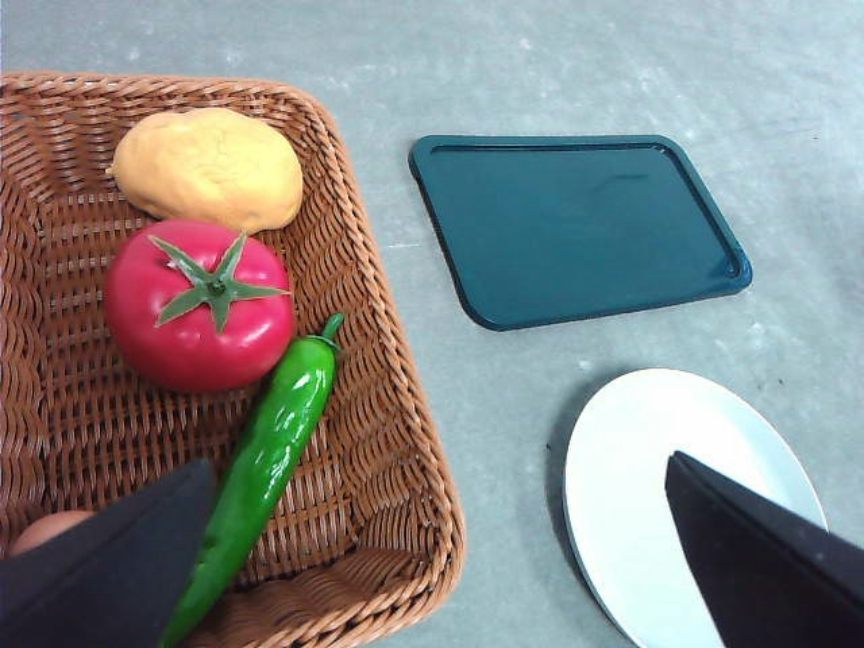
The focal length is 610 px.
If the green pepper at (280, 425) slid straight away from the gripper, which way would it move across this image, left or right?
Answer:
left
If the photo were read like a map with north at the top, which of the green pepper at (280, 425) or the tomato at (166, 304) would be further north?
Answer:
the tomato
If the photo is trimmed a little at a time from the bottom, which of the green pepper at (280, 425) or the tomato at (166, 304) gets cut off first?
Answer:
the green pepper
